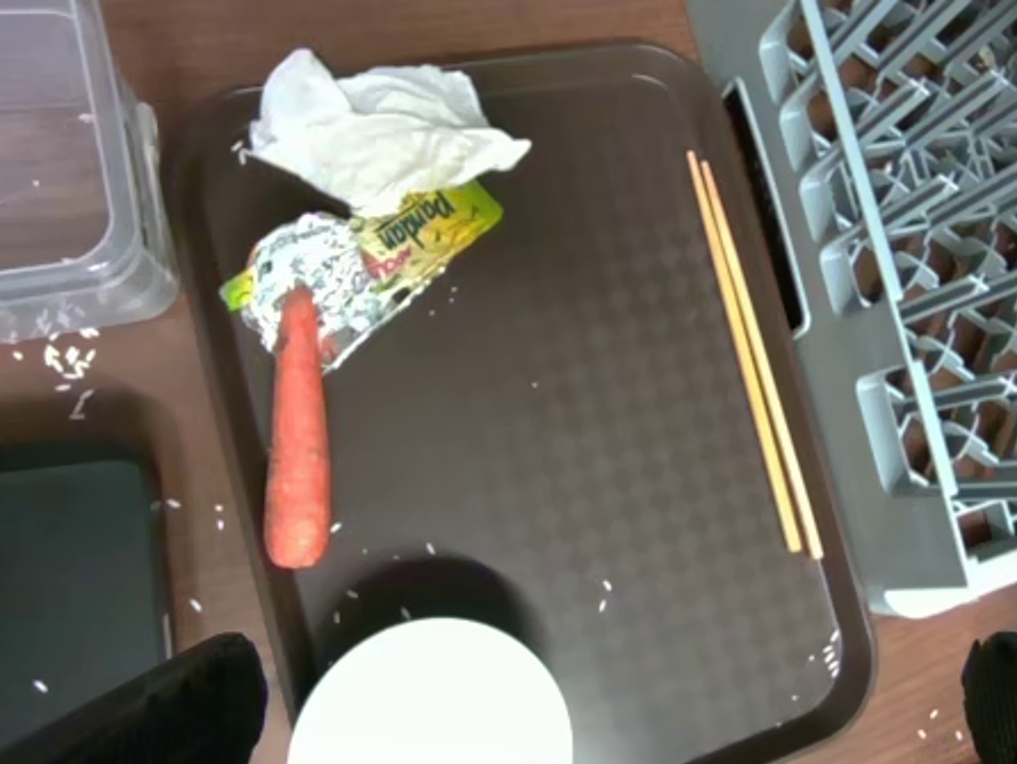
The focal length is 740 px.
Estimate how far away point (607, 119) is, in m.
0.425
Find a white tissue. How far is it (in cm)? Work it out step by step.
Position in the image: (381, 135)
Edge pixels: (254, 121), (519, 158)
Size in pixels = √((519 − 254)² + (158 − 121)²) = 268 px
Physical size ≈ 13.3 cm
Distance from the camera = focal length × physical size ÷ size in pixels = 740 × 13.3 ÷ 268 = 36.7 cm
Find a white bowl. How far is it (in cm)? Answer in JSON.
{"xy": [434, 730], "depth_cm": 35.1}
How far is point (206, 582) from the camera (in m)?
0.347
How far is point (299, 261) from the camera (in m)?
0.353
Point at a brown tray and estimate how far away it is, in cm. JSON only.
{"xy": [546, 448], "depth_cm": 39.3}
